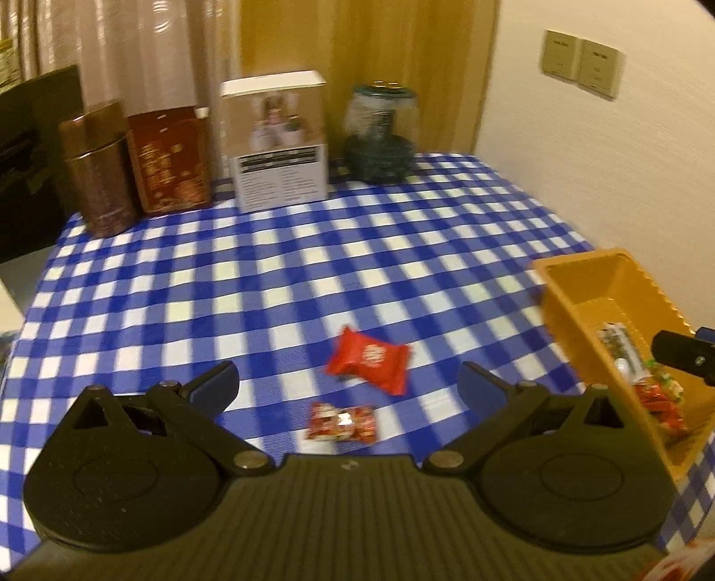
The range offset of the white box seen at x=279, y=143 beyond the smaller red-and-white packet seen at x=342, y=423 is 6.8 in.
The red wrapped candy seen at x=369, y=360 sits 10.5 in from the camera.
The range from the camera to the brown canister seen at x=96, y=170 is 13.6 in.
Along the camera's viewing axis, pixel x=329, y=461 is 2.4 in out.
